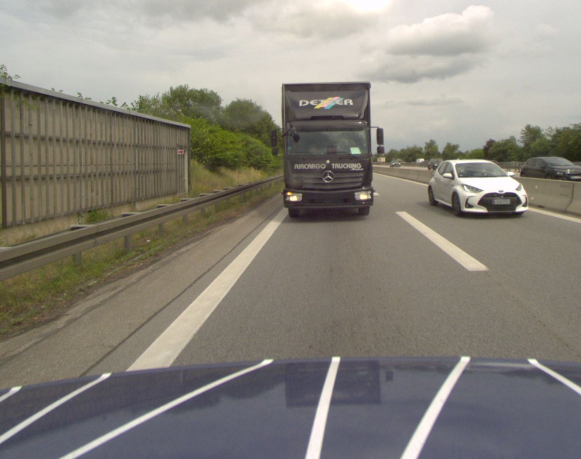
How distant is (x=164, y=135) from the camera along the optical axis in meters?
12.9

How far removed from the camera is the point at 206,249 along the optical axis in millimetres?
7970

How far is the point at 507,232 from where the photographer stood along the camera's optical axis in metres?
7.91

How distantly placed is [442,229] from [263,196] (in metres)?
10.8

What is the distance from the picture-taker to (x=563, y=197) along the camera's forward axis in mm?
9505

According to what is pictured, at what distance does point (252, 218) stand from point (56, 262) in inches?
283

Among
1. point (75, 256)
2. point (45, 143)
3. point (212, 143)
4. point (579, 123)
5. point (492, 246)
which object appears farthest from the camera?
point (579, 123)

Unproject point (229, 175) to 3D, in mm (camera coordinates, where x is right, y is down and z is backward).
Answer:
(-4194, -3865, -27667)

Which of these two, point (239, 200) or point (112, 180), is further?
point (239, 200)

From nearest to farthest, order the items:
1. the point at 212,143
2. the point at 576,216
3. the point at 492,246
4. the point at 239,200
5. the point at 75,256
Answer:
1. the point at 75,256
2. the point at 492,246
3. the point at 576,216
4. the point at 239,200
5. the point at 212,143

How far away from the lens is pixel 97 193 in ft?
32.0

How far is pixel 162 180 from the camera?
13.0 m

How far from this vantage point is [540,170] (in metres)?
19.0

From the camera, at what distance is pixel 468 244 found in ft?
22.9

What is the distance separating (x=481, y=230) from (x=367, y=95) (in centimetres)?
493

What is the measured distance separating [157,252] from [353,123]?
17.8 ft

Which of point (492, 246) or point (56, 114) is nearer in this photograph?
point (492, 246)

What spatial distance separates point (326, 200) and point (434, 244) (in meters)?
3.09

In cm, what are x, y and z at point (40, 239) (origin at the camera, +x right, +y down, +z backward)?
(-468, 11, -806)

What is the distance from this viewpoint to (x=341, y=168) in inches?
358

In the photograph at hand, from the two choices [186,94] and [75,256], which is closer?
[75,256]

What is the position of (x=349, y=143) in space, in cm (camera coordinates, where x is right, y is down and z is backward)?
(168, -236, -1028)

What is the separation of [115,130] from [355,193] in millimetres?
6419
